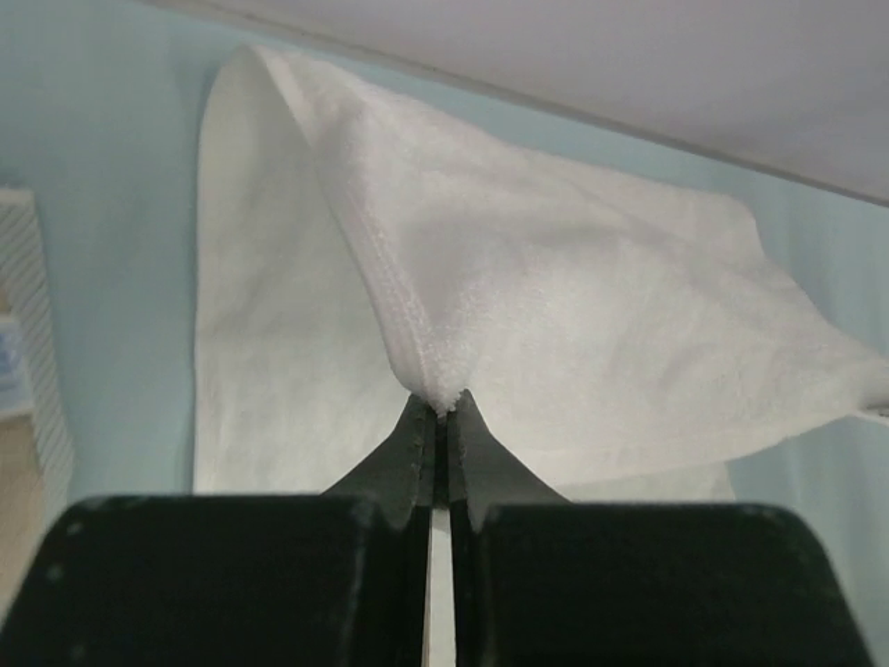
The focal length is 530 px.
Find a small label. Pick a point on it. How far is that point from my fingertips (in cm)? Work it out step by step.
Where the fingertips would meet: at (437, 406), depth ≈ 14.9 cm
Small label: at (17, 402), depth ≈ 16.7 cm
Forward = object depth - fingertip depth = 16.7 - 14.9 = 1.8 cm
Right of the fingertips ≈ -13.3 cm
Down from the fingertips ≈ 0.1 cm
Total distance = √(forward² + right² + down²) = √(1.8² + (-13.3)² + 0.1²) = 13.4 cm
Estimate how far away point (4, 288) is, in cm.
17.4
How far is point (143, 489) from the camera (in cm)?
21.1
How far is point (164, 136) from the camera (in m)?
0.23
